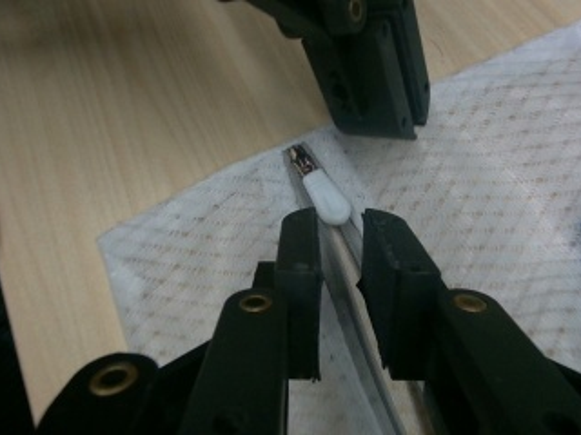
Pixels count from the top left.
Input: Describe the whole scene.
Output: Black gripper jaws with brass-colored fittings reach over a slim, shiny item with a rounded white part near its end. The item lies on a white, textured cloth or wipe, which rests on a light wood-grain surface. Another black mechanical part is visible at the top.
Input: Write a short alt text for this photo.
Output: Black gripper over a slim item on white cloth
Input: Along the viewing direction, how far away is the point at (349, 272)? Answer in inches.
Output: 4.6
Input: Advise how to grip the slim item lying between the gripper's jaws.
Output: Gently, with light, even pressure.
